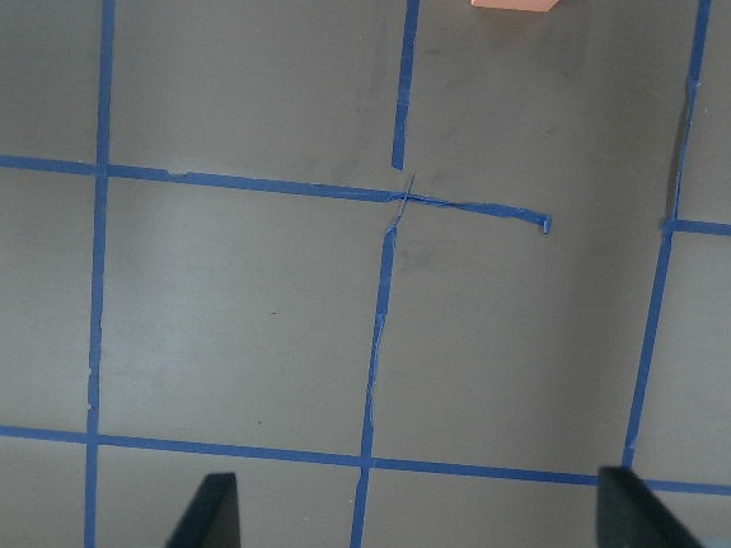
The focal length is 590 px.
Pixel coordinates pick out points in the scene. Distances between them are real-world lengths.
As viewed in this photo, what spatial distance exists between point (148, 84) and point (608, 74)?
0.38m

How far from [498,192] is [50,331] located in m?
0.41

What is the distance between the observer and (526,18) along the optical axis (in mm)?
474

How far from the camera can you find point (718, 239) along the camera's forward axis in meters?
0.50

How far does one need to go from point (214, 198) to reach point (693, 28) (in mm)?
422

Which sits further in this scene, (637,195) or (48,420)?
(48,420)

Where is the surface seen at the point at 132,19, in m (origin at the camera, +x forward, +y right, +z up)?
(0.474, -0.188, 0.206)

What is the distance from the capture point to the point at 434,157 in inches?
19.40

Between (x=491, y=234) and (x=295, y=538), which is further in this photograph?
(x=295, y=538)

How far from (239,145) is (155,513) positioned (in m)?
0.34

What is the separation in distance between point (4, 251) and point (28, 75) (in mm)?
149

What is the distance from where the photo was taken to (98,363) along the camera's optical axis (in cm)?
52.5

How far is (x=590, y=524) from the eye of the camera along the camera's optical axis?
0.55m

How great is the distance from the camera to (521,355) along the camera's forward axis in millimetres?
522

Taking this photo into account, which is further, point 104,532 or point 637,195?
point 104,532

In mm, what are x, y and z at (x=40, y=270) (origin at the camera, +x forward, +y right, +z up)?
(510, -280, 3)

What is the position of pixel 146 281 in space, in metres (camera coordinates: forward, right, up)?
(0.512, -0.189, -0.007)

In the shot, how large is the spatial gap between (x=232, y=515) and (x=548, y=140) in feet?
1.41

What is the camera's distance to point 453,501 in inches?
21.52

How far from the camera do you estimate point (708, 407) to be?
1.739 ft

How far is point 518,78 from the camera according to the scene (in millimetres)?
482
